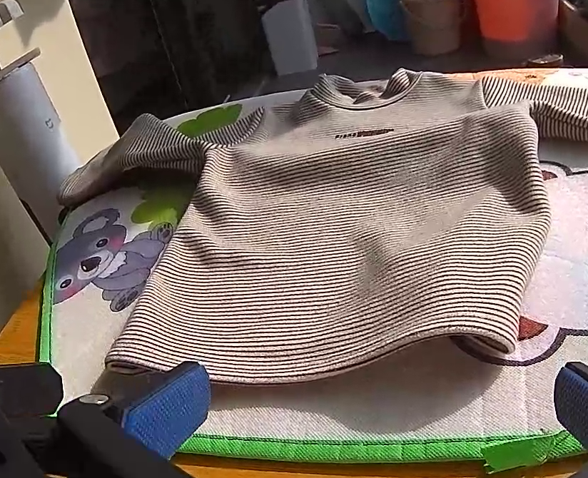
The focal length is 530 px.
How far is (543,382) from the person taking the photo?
0.825 ft

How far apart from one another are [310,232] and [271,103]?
1.018 ft

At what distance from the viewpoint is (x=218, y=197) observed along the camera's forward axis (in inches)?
18.40

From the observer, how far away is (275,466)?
0.265m

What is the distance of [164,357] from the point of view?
12.63 inches

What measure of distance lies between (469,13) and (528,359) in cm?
212.8

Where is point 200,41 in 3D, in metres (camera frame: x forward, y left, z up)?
(1.877, 0.369, 0.732)

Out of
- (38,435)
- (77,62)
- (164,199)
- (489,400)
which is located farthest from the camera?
(77,62)

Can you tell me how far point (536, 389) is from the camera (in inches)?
9.84

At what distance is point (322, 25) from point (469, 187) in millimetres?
2293

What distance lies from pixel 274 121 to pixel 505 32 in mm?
1681

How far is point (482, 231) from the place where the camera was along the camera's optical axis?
322 mm

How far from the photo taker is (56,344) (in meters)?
0.392

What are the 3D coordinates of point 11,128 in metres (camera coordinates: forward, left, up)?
(0.733, 0.445, 0.167)

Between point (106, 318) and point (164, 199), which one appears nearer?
point (106, 318)

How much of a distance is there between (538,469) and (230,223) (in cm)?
30.6

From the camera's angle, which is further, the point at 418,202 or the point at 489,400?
the point at 418,202

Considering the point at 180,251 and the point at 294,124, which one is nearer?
the point at 180,251

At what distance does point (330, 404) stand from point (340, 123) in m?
0.326

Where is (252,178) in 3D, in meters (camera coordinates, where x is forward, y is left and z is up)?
(0.484, 0.038, 0.055)

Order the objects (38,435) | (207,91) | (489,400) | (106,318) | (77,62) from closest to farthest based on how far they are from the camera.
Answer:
(38,435) < (489,400) < (106,318) < (77,62) < (207,91)

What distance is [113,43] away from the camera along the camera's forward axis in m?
2.230

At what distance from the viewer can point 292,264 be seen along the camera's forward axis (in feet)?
1.250
